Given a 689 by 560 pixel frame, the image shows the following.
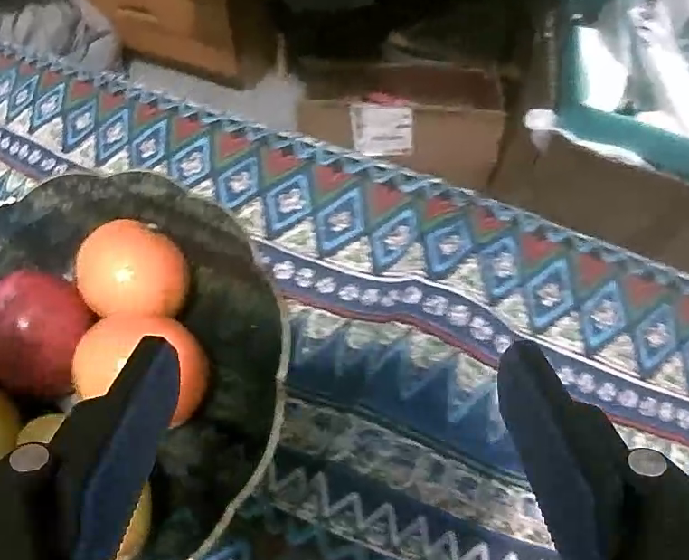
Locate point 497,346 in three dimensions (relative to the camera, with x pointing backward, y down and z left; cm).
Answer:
(-28.5, 3.6, -8.0)

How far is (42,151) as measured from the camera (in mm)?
369

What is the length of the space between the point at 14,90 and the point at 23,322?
255 mm

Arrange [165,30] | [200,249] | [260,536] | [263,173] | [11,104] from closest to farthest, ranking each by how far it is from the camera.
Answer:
[260,536], [200,249], [263,173], [11,104], [165,30]

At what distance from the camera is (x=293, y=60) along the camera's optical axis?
2.885 feet

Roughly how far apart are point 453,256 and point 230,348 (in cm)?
13.0

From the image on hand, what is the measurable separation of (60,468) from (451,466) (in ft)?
0.71

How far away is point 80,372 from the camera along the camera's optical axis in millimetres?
241

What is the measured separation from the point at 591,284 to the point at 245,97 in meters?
0.72

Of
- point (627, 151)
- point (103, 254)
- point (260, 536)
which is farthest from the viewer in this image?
point (627, 151)

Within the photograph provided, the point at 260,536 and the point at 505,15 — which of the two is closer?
the point at 260,536

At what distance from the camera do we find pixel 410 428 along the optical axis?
0.26 meters

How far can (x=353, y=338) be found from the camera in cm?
29.3

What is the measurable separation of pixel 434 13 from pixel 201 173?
60.0 cm

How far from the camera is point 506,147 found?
0.66 m

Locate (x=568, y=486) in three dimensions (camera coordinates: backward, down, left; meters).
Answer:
(-0.072, 0.030, -0.032)

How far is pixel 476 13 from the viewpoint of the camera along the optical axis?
0.74 meters

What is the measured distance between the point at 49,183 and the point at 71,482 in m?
0.29

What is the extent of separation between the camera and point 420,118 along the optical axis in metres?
0.67

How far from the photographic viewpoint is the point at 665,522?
5.7cm

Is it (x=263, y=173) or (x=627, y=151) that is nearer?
(x=263, y=173)

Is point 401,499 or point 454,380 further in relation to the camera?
point 454,380

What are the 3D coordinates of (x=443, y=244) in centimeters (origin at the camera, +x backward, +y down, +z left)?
(-30.6, -1.9, -5.5)
